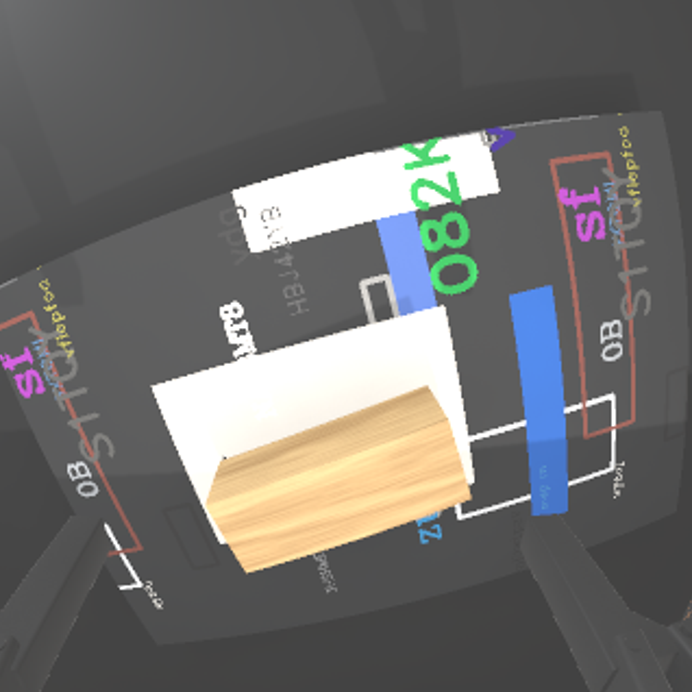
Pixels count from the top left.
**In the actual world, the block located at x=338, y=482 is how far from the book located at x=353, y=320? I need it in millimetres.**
approx 49 mm

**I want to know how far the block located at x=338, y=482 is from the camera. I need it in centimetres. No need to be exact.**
Estimated at 14 cm.

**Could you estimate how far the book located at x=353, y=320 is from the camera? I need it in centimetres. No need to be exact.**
Its depth is about 15 cm.

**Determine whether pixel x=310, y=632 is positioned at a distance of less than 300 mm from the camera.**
yes

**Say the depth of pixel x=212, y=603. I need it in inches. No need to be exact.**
7 in, roughly.

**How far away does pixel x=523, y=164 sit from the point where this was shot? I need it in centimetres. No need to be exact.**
It's about 14 cm away.

